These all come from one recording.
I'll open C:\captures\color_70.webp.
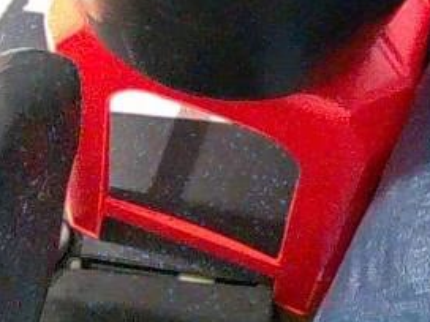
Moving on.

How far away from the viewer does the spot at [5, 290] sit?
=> 6.9 centimetres.
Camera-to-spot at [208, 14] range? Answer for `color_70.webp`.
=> 29.8 centimetres.
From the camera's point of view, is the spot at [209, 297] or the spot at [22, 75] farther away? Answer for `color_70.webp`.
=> The spot at [209, 297].
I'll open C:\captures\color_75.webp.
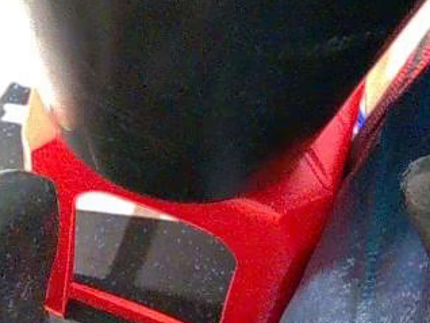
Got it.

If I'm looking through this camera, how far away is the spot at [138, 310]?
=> 69.6 centimetres.
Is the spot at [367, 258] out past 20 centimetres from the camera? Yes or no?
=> Yes.
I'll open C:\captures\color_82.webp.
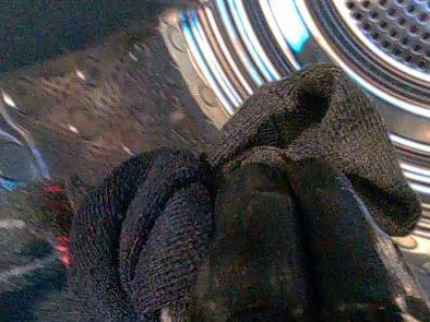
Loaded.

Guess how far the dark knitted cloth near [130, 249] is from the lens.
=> 7.8 centimetres.
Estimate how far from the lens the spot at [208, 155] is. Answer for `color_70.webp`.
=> 85.2 centimetres.
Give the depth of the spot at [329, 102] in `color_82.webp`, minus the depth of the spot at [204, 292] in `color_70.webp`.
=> -69.2 centimetres.
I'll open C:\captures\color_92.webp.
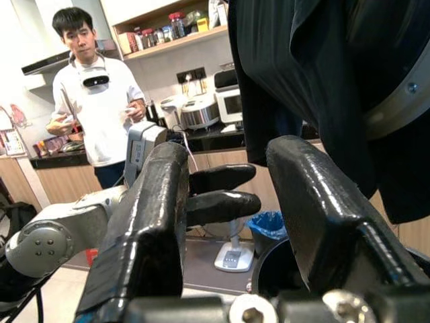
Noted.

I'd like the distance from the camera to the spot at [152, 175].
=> 7.1 centimetres.
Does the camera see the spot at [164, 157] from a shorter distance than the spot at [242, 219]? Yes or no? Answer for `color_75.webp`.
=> Yes.
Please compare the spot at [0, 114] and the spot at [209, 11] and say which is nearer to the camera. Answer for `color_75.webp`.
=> The spot at [209, 11].
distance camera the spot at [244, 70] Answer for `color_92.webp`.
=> 52.2 centimetres.
